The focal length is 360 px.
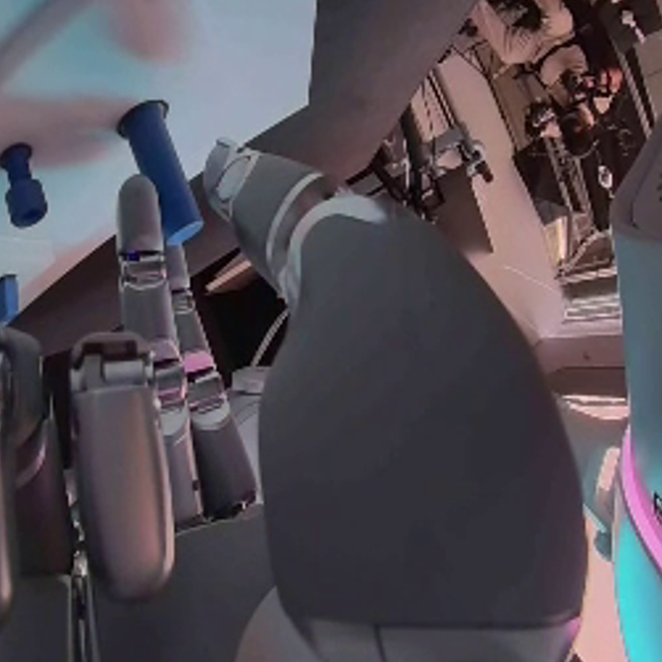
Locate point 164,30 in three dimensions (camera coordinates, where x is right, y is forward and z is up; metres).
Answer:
(-0.049, 0.086, 0.076)

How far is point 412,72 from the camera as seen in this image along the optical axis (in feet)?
0.93

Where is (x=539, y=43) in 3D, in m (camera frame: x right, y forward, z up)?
(1.346, 1.734, 1.362)

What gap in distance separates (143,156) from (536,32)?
8.280 ft

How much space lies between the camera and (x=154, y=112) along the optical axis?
109 mm

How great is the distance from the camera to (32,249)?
13.9 cm

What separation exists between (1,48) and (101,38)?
0.03 metres

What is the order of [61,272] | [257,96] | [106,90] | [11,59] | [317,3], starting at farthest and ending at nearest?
[61,272]
[257,96]
[317,3]
[106,90]
[11,59]

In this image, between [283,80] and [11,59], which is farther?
[283,80]

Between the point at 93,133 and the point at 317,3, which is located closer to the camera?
the point at 93,133

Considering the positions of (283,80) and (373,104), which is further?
(373,104)

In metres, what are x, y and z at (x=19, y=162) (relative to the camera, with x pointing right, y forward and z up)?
(-0.096, 0.078, 0.043)

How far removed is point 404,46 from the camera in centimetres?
22.4

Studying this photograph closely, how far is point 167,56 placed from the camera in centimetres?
9.7

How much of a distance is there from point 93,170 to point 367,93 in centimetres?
22.9

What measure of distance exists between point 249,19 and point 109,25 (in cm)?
5.8

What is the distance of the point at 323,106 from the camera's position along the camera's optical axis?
24.5cm

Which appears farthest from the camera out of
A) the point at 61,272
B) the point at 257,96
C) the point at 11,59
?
the point at 61,272

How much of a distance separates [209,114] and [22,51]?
0.336ft

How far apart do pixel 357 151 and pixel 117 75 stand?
15.37 inches

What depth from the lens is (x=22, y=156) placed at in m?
0.08

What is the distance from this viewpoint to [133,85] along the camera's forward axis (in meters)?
0.10

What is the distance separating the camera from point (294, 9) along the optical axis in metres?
0.12
